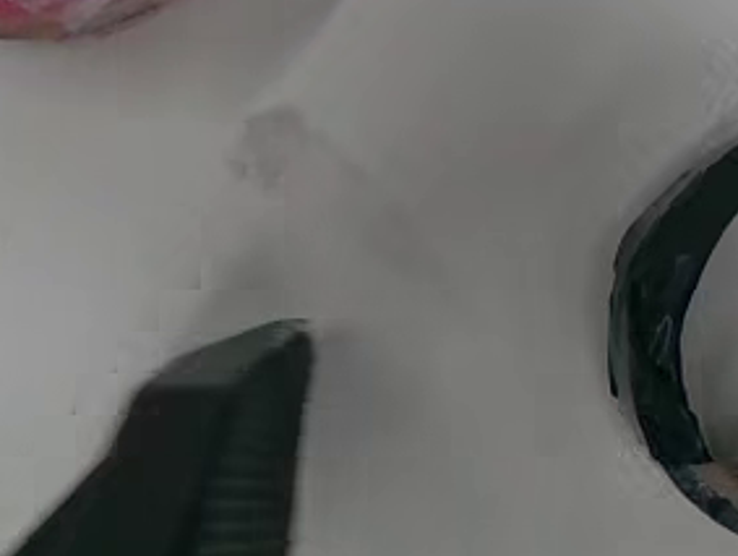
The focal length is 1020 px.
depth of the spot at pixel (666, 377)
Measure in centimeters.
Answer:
9.9 centimeters
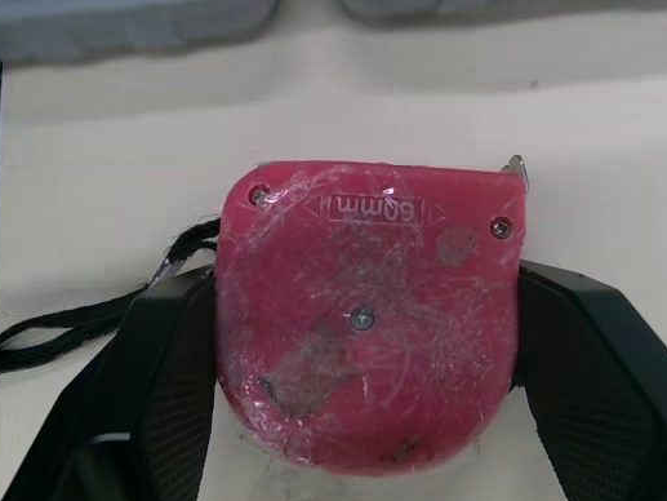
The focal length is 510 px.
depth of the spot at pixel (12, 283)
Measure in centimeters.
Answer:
11.7 centimeters
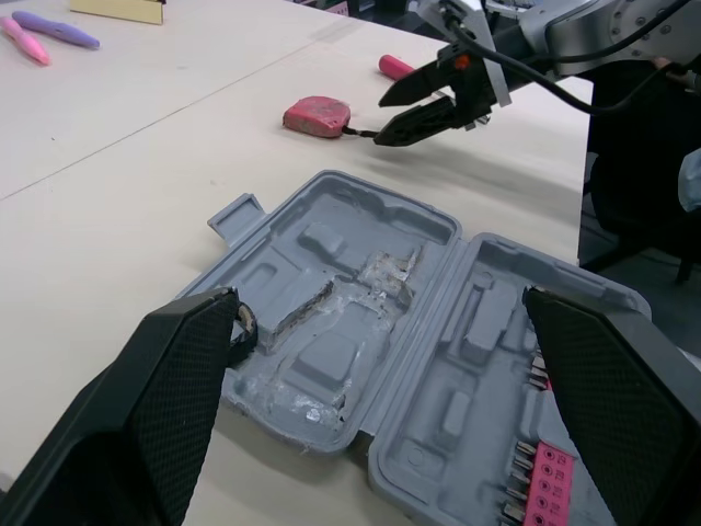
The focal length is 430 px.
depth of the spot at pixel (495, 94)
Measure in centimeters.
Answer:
34.4 centimeters
